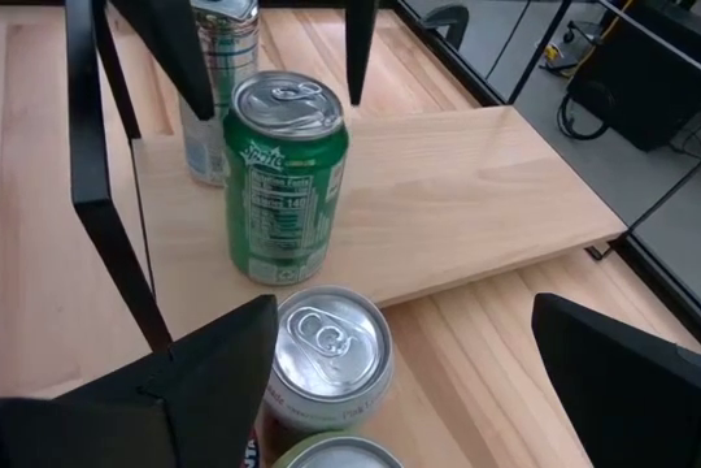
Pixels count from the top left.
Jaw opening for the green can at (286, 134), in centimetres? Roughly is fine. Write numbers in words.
six centimetres

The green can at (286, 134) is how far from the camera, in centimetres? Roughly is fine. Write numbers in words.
nineteen centimetres

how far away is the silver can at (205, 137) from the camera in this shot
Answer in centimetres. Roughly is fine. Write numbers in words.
twenty-nine centimetres

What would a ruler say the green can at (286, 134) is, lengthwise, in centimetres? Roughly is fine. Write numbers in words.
thirteen centimetres

